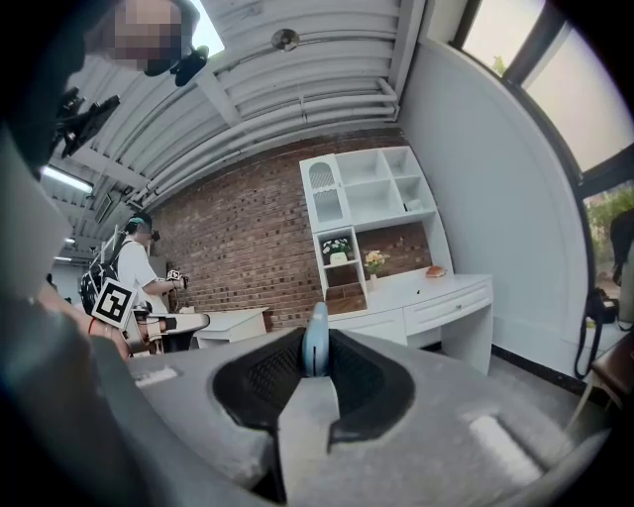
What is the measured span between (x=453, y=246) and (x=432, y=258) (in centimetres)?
26.7

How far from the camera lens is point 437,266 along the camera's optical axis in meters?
1.024

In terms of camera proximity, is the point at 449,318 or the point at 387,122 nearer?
the point at 449,318

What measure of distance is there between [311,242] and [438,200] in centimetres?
134.9

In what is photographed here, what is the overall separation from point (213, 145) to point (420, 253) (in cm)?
243.9

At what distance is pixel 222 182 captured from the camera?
159.7cm

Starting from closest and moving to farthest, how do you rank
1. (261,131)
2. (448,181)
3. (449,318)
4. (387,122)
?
(449,318) → (448,181) → (261,131) → (387,122)

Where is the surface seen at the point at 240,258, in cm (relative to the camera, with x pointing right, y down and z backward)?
(-81.6, 5.5, -144.3)

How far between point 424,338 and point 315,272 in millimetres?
1189

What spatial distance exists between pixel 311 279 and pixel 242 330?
0.706 m

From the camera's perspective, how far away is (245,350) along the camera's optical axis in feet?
0.220

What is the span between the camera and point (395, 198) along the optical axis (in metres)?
1.061

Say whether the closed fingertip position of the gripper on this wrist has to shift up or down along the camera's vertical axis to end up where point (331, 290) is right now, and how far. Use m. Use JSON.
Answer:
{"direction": "down", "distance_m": 0.151}

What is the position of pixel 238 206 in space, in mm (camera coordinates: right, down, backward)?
(-909, -532, -1523)

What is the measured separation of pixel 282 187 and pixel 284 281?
3.210 ft

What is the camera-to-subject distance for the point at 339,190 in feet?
3.529

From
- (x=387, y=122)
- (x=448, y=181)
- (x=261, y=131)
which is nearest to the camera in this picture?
(x=448, y=181)

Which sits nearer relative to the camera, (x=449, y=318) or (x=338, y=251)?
(x=449, y=318)

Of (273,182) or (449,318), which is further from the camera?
(273,182)

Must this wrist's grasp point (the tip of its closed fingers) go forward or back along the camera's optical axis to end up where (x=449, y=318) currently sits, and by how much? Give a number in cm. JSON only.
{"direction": "forward", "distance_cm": 46.5}

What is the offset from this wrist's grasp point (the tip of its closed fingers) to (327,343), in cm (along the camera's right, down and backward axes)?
(1.3, 1.0, 1.1)

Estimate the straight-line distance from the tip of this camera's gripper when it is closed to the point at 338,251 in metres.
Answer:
0.993

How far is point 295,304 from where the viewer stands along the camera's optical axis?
1.334m

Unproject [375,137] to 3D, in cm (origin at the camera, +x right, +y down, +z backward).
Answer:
(68.9, -141.2, -147.4)

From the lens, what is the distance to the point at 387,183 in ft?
3.610

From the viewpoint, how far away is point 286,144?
157.4 centimetres

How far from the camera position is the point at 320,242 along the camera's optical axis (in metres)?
1.155
